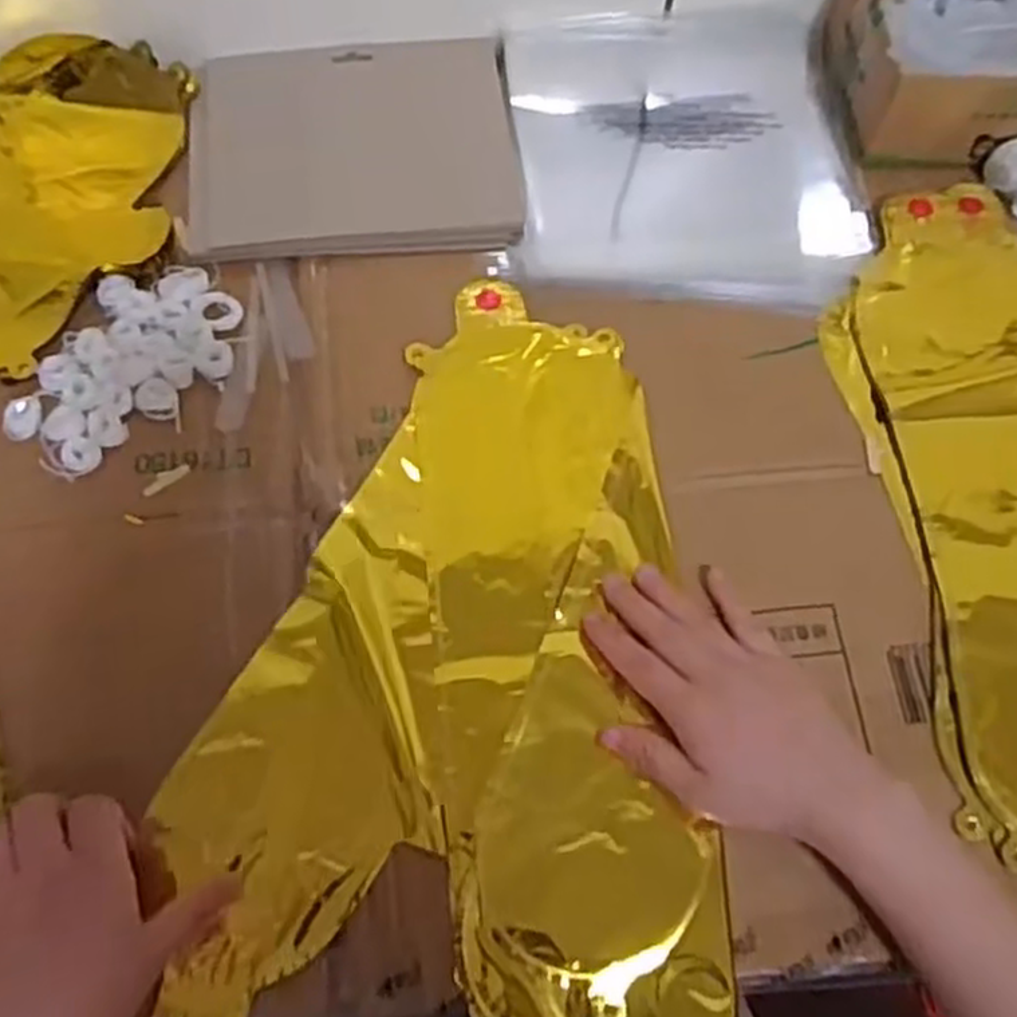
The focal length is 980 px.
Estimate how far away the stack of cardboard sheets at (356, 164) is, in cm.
62.4
